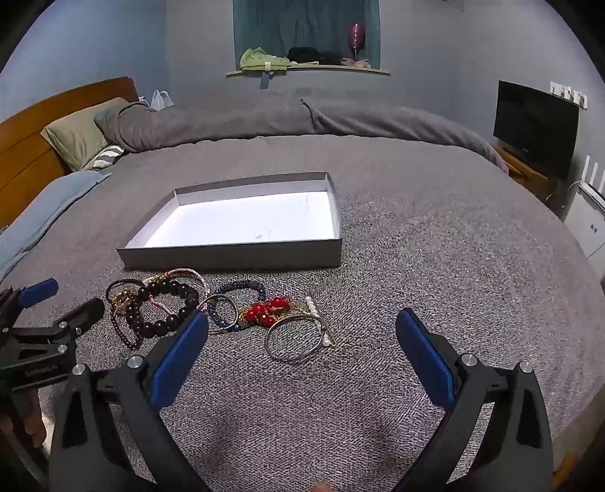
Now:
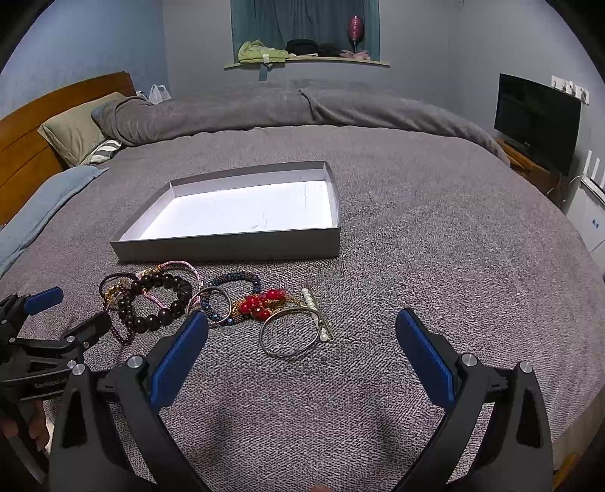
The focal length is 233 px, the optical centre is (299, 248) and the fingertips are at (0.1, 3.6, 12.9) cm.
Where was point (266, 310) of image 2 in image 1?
[271, 317]
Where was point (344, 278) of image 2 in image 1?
[345, 287]
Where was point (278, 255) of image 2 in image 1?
[282, 264]
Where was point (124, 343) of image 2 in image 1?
[132, 347]
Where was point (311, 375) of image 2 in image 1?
[313, 378]
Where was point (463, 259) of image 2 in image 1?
[460, 267]
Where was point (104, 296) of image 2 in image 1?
[112, 302]
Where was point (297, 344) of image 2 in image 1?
[300, 349]
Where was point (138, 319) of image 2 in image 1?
[147, 324]
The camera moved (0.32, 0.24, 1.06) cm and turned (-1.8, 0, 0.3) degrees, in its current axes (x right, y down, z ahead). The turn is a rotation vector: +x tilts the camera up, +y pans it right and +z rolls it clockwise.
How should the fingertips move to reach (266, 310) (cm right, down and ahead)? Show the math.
Match in image 1: (271, 317)
Lens distortion: small
With the camera's turn undone = (271, 317) rotated by (1.8, 0, -0.3) degrees = (272, 309)
Shift in x = 272 - 266 = 6 px, too small to triangulate
Depth by eye ~ 18.5 cm
Right of the camera ~ -2.8 cm
Down from the camera ~ 5.1 cm
From the fingertips = (right, down, depth) - fingertips = (-2.8, 5.1, 18.5) - (0.1, 3.6, 12.9) = (-2.9, 1.5, 5.6) cm
Between the fingers? no
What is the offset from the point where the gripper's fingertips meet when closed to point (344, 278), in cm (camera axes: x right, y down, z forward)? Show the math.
Match in image 1: (345, 287)
Lens distortion: small
With the camera's turn undone = (345, 287) rotated by (1.8, 0, -0.3) degrees = (345, 279)
Shift in x = 345 - 344 = 1 px, too small to triangulate
Depth by eye ~ 20.9 cm
Right of the camera = (x - centre x) * depth / focal length = (344 - 299) * 20.9 / 233 = 4.0 cm
Down from the camera = (y - centre y) * depth / focal length = (278 - 248) * 20.9 / 233 = 2.7 cm
From the fingertips = (right, down, depth) - fingertips = (4.0, 2.7, 20.9) - (0.1, 3.6, 12.9) = (3.9, -0.9, 8.0) cm
Between the fingers? no
